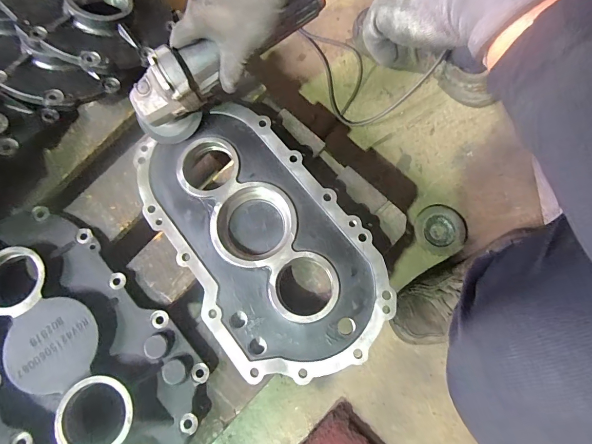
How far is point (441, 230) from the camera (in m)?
0.634
